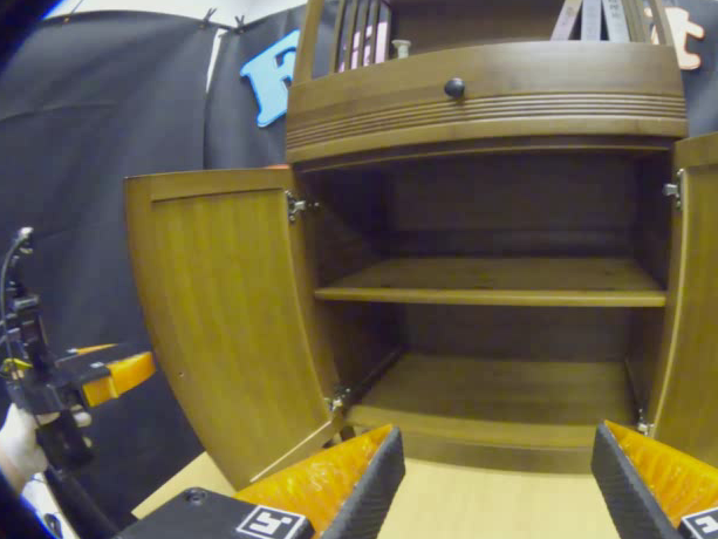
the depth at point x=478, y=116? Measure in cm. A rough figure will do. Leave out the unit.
39
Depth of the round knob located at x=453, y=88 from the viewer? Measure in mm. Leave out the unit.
387
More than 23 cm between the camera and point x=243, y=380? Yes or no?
Yes.
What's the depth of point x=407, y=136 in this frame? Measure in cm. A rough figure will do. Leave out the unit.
43
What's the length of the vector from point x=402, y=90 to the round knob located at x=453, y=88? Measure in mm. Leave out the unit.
71
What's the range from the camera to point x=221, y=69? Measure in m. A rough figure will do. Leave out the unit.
0.99
